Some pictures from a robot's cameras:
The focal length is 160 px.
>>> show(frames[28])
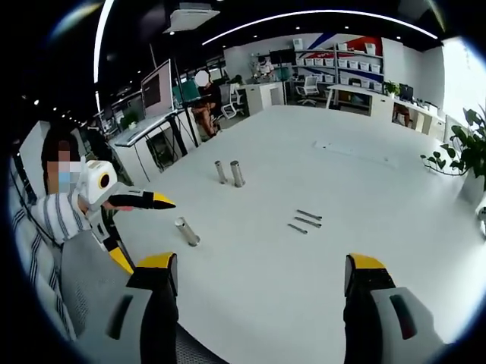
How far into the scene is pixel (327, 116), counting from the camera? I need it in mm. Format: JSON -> {"estimate_mm": 753}
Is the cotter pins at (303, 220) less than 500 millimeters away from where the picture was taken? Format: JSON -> {"estimate": true}
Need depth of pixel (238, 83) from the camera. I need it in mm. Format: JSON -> {"estimate_mm": 3582}
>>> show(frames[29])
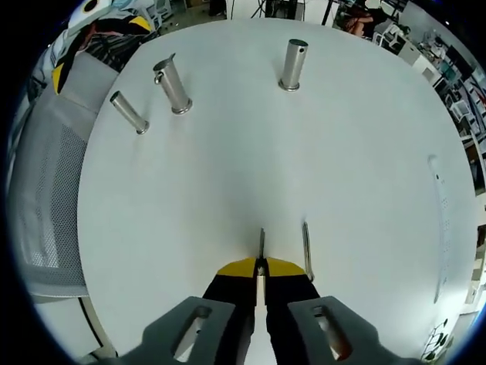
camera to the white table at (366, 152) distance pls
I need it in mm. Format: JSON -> {"estimate_mm": 142}
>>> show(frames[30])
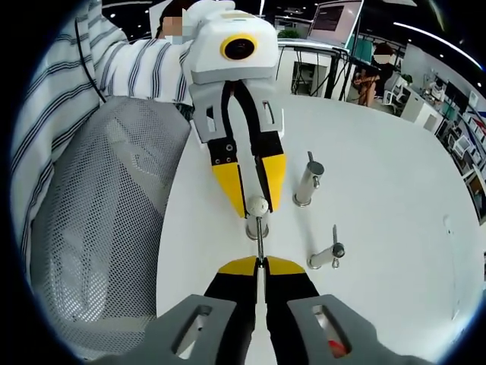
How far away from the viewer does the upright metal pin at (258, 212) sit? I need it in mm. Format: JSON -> {"estimate_mm": 130}
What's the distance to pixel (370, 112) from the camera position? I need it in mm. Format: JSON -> {"estimate_mm": 393}
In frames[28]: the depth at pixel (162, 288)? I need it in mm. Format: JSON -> {"estimate_mm": 58}
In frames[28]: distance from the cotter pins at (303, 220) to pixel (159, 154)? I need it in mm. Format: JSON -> {"estimate_mm": 2600}
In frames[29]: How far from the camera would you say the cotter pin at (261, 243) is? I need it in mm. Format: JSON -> {"estimate_mm": 124}
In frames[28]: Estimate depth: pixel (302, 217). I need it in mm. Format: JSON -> {"estimate_mm": 293}
